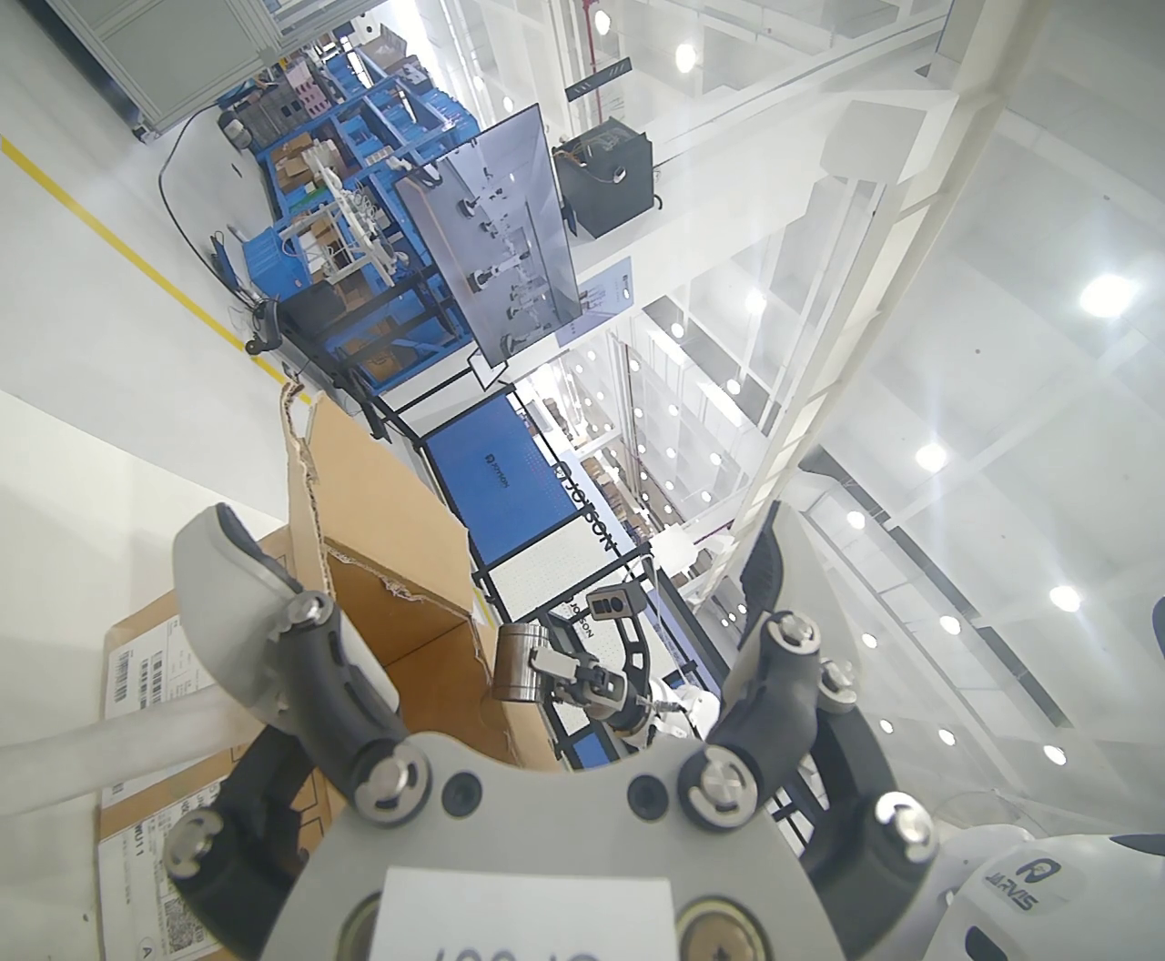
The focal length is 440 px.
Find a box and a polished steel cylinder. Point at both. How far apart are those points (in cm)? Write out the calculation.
Box: pixel (369, 535), depth ≈ 36.0 cm
Polished steel cylinder: pixel (515, 682), depth ≈ 42.4 cm
Difference across the image ≈ 19.0 cm
Depth difference = 42.4 - 36.0 = 6.4 cm
Total distance = √(difference across the image² + depth difference²) = √(19.0² + 6.4²) = 20.0 cm
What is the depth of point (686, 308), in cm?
598.1
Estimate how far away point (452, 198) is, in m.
2.222
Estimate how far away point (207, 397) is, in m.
1.587
